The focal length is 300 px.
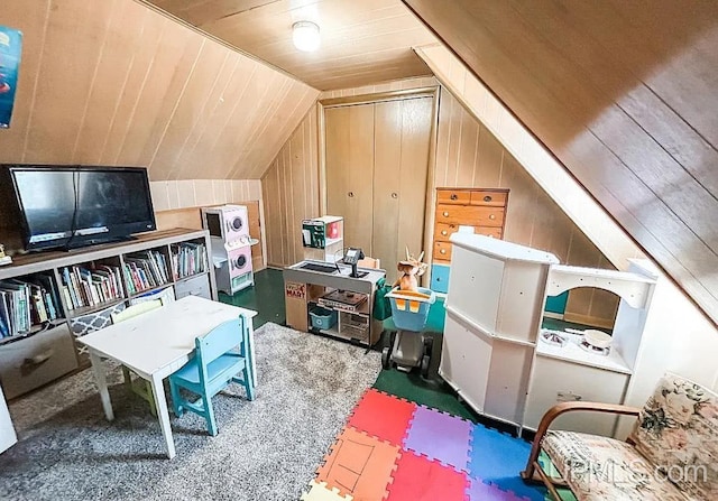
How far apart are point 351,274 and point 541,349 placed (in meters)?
1.59

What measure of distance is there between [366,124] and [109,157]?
2.75 meters

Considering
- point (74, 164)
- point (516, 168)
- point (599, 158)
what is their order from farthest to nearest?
1. point (516, 168)
2. point (74, 164)
3. point (599, 158)

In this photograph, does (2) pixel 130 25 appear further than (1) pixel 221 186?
No

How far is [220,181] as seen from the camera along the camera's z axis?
412 cm

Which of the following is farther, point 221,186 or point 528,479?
point 221,186

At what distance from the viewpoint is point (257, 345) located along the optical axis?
9.12 feet

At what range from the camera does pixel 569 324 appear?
10.7ft

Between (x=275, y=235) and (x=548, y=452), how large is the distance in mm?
4359

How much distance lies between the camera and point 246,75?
2.90 meters

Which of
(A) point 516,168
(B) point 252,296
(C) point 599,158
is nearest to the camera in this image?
(C) point 599,158

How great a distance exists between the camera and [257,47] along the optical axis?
101 inches

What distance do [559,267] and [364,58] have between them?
2.54 m

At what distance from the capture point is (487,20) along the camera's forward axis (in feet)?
2.86

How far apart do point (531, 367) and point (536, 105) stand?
1.43m

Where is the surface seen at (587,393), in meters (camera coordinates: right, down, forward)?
(1.31, 0.82, 1.69)

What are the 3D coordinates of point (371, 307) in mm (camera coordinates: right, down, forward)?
(116, 516, 2666)

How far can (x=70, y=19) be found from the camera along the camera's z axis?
1.73 metres

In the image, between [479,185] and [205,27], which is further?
[479,185]

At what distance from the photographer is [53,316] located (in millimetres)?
2264

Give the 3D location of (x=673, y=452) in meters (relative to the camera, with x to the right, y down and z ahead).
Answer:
(1.36, 0.87, 1.28)

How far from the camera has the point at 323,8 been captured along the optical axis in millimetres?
1948

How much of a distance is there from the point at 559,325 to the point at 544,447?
2.18 m
